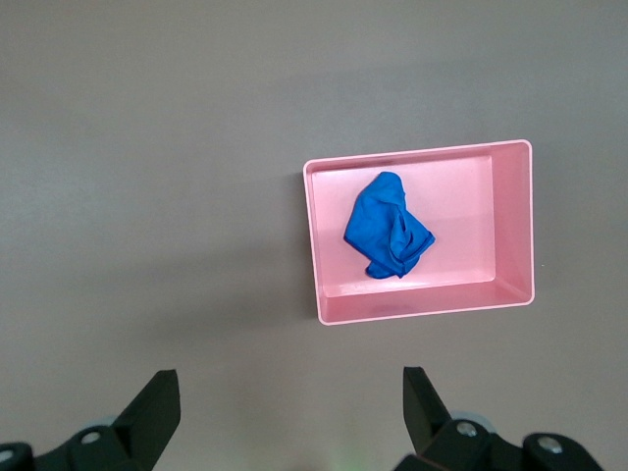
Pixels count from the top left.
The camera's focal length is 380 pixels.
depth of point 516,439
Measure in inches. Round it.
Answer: 27 in
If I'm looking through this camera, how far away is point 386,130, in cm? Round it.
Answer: 61 cm
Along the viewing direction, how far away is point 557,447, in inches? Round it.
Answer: 4 in
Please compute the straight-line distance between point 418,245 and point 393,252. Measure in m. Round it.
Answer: 0.05 m
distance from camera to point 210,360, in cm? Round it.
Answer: 66 cm
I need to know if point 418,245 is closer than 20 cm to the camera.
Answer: nope
